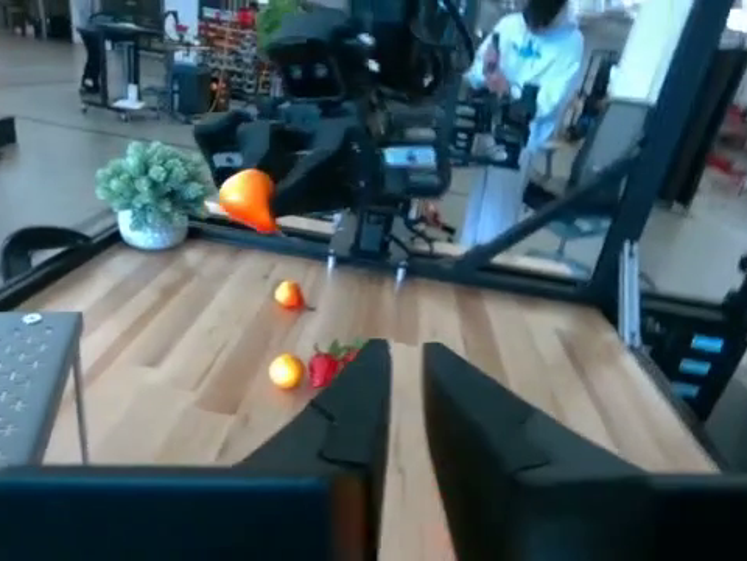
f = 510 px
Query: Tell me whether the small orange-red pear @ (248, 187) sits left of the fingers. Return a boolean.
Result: true
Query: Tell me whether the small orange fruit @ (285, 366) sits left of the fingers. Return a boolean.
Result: true
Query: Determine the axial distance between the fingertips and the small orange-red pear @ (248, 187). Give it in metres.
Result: around 0.177m
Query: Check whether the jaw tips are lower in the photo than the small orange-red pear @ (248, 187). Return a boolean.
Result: true
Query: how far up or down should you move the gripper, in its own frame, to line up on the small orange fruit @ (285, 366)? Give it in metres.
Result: 0.183m down
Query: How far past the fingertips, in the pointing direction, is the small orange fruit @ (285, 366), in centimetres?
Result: around 32.8cm
